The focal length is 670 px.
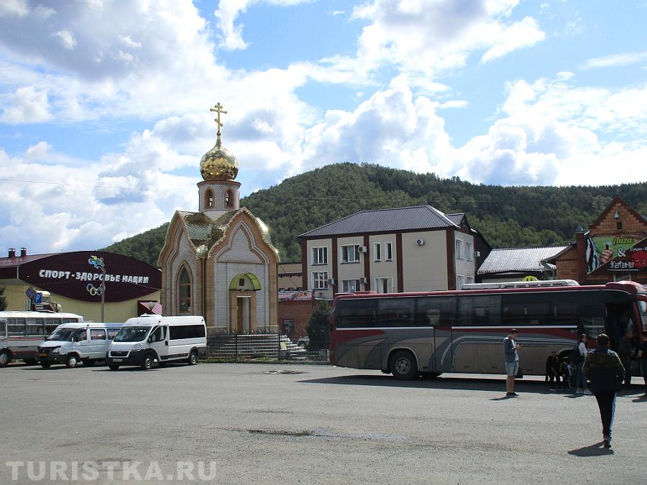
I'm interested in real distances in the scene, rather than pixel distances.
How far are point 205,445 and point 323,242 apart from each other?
48.0m

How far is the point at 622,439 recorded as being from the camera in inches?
400

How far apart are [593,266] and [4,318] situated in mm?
32116

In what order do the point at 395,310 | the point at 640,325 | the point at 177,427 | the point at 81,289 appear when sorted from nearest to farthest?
the point at 177,427
the point at 640,325
the point at 395,310
the point at 81,289

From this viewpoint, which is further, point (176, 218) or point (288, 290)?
point (288, 290)

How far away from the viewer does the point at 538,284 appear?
65.5 feet

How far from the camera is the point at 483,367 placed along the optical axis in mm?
19812

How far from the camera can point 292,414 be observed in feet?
43.5

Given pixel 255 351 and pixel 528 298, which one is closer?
pixel 528 298

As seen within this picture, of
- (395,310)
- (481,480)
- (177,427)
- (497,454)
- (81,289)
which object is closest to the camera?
(481,480)

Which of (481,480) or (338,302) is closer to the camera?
(481,480)

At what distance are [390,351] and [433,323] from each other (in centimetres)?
168

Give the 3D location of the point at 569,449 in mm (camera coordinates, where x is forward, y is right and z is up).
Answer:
(9414, 3443, -2904)

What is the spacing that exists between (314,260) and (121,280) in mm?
16507

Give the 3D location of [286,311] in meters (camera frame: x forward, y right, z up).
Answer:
(55.22, -3.05, -5.68)

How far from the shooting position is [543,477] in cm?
783

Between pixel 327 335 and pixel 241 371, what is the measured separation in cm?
661

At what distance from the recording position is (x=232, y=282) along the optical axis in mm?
37625

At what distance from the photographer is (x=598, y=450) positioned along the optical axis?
930 cm

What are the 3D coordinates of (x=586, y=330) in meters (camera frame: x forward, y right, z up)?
(18.48, 7.26, -2.42)

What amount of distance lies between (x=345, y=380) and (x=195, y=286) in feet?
57.0

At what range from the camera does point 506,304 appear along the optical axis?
784 inches

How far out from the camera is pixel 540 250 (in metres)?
60.8
